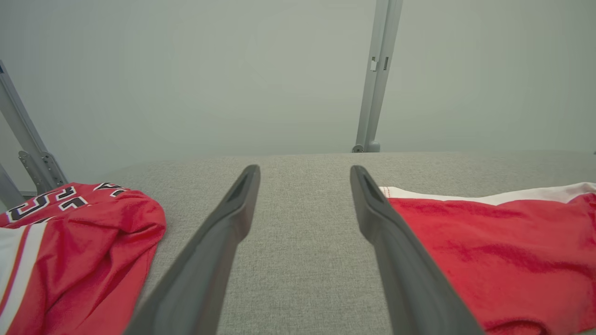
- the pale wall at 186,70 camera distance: 58.9 cm
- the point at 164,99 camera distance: 62.2 cm
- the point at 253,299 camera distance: 18.7 cm
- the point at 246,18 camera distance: 54.3 cm
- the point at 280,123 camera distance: 68.2 cm
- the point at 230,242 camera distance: 7.2 cm
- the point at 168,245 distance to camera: 23.2 cm
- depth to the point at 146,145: 68.5 cm
